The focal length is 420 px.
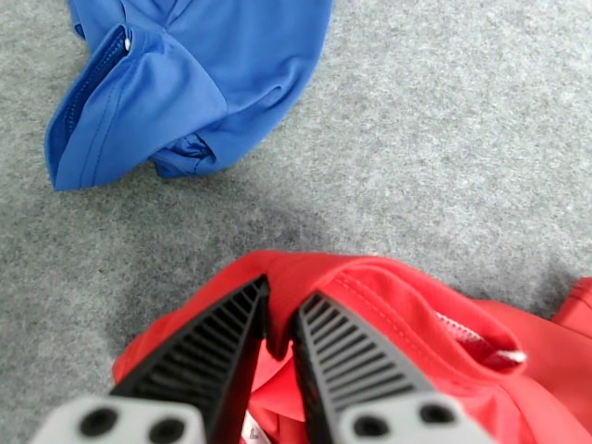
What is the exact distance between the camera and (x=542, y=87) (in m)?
0.298

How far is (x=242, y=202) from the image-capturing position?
0.806ft

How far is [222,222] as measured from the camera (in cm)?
24.0

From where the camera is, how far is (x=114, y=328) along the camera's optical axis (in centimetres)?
21.7

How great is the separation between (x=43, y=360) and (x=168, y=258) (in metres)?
0.077

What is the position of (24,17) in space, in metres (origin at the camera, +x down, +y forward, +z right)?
(-0.127, 0.267, -0.168)

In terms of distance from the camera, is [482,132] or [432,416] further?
[482,132]

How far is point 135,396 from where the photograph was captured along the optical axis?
0.079 meters

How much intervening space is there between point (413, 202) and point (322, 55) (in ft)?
0.376

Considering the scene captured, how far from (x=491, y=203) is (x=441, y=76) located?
9.4 centimetres

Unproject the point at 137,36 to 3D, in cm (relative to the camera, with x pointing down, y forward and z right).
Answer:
(-9.9, 23.2, -8.3)

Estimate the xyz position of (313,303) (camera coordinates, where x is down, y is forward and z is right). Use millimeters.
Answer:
(24, 115, 6)

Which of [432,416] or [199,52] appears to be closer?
[432,416]

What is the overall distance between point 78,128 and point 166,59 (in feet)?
0.212

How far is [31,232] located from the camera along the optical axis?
0.745 ft

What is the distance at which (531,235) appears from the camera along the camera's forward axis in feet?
0.871

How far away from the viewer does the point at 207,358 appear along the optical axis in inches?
3.72

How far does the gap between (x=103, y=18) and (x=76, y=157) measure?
0.098m

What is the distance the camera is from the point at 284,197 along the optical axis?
25.0 centimetres
